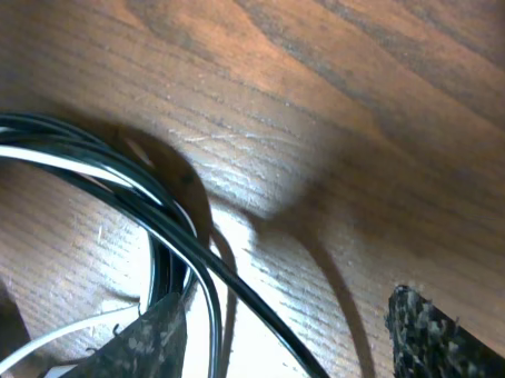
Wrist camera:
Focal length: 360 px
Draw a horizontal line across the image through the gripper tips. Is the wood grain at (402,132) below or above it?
above
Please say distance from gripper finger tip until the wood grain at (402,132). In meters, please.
0.069m
